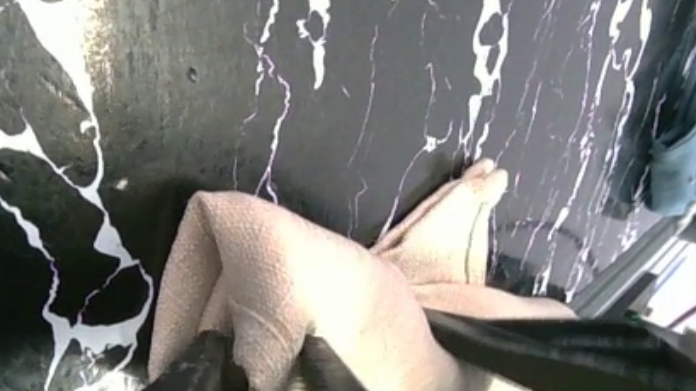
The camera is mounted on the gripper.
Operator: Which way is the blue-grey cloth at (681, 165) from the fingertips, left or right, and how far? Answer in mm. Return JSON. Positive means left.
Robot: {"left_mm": -273}
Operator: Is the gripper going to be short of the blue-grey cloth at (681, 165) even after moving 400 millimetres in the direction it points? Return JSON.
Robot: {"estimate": false}
